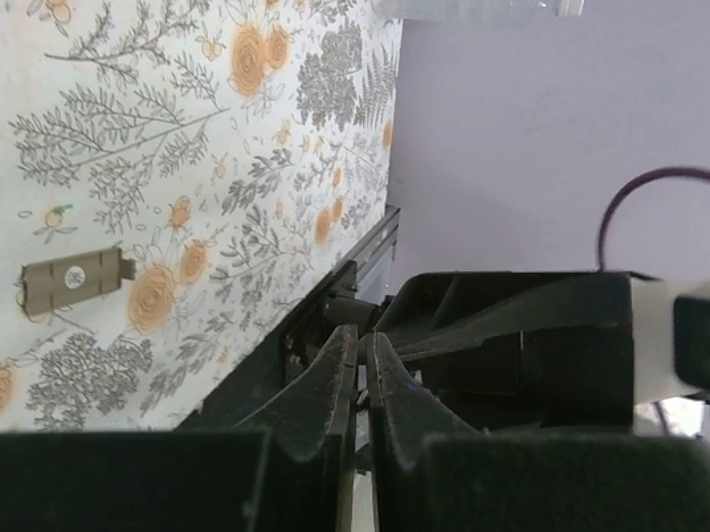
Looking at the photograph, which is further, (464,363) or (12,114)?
(464,363)

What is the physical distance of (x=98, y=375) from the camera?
283 mm

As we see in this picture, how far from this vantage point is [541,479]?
3.1 cm

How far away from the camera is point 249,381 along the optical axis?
46.7cm

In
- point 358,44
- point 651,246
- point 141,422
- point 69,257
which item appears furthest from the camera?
point 651,246

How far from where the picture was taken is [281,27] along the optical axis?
0.388m

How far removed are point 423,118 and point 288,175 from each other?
365mm

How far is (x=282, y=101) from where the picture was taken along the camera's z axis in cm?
41.4

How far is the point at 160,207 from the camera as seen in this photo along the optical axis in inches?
11.96

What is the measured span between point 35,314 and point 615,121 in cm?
67.8

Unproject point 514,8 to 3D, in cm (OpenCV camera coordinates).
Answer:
(15.5, -25.0, 50.2)

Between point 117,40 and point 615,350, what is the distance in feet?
0.887

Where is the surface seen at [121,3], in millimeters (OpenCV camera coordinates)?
(-110, -123, 247)

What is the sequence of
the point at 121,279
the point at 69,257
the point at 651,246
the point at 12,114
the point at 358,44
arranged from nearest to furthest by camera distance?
the point at 12,114, the point at 69,257, the point at 121,279, the point at 358,44, the point at 651,246

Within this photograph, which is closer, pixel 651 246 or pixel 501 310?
pixel 501 310

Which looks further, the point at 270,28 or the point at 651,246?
the point at 651,246

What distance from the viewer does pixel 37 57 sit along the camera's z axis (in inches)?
8.41

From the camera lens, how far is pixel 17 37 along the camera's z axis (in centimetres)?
20.4

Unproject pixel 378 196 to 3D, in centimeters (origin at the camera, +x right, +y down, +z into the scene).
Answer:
(3.3, -9.6, 72.0)

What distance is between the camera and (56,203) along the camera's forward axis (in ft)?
0.775

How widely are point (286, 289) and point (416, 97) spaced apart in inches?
15.30

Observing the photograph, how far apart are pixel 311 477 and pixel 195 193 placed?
0.311 m

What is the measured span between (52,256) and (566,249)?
0.686 meters
